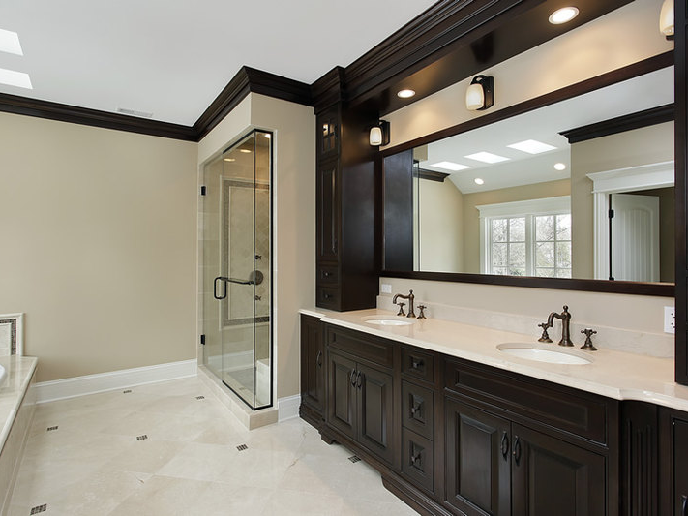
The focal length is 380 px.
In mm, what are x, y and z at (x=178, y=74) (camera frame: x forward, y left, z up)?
(2930, 1292, 1433)

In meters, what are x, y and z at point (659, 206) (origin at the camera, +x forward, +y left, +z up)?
(1.70, -1.36, 0.22)

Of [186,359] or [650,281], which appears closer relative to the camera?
[650,281]

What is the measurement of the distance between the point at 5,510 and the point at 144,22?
281 cm

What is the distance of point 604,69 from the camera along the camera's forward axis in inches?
73.8

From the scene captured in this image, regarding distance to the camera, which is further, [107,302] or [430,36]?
[107,302]

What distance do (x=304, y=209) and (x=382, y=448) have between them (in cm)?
188

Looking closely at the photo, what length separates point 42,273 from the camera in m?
3.44

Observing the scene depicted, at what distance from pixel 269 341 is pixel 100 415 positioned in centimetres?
159

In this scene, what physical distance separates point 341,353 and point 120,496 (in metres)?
1.51

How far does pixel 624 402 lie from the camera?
4.39 feet

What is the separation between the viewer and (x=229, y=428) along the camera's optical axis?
295 centimetres

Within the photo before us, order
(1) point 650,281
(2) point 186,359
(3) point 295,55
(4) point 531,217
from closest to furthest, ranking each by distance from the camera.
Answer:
1. (1) point 650,281
2. (4) point 531,217
3. (3) point 295,55
4. (2) point 186,359

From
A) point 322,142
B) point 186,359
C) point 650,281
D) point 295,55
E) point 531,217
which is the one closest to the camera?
point 650,281

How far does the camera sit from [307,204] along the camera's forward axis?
127 inches

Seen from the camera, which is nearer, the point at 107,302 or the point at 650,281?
the point at 650,281

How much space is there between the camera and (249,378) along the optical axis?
129 inches

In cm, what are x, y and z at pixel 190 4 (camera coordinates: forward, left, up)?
(211, 86, 142)

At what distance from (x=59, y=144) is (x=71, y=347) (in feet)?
6.33

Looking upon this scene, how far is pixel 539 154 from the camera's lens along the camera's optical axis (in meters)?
2.18

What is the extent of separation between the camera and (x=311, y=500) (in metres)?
2.11

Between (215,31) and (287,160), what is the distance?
3.38 ft

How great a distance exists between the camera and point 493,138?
7.89ft
